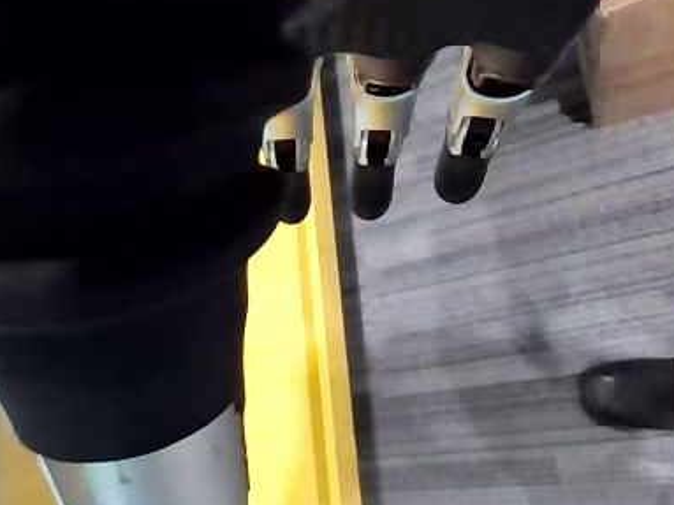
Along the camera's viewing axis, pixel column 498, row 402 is 59 cm out.
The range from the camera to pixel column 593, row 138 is 64 cm.
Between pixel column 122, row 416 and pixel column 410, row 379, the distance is 61 cm.
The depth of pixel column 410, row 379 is 63 cm.
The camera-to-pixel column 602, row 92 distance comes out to 56 cm.
